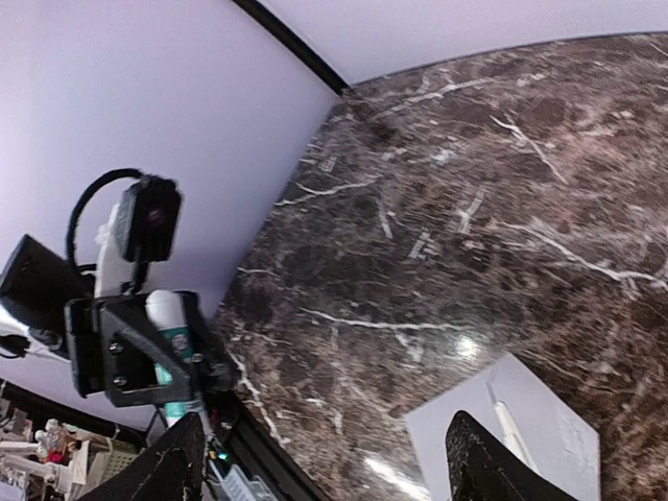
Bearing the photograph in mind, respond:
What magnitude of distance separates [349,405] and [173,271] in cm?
49.0

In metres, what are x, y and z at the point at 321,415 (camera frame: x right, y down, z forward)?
(-0.003, 0.203, 0.411)

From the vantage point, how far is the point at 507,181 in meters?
0.383

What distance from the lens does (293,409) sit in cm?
44.8

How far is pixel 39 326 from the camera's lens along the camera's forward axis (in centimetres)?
22.3

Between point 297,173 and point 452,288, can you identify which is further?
point 297,173

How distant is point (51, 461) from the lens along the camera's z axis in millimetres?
873

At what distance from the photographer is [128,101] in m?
0.605

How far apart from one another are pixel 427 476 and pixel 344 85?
875 mm

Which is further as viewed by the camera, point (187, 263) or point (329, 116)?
point (329, 116)

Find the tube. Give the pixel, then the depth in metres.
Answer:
(167, 332), 0.192 metres

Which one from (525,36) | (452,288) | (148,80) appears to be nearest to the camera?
(452,288)

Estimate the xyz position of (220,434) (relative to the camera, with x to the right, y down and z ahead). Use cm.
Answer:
(-17.0, 30.1, 52.0)

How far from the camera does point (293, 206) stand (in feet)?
2.344

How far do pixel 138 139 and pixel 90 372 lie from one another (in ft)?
1.891

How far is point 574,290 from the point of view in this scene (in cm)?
27.2

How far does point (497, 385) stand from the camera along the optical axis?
286 mm

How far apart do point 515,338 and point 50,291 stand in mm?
399
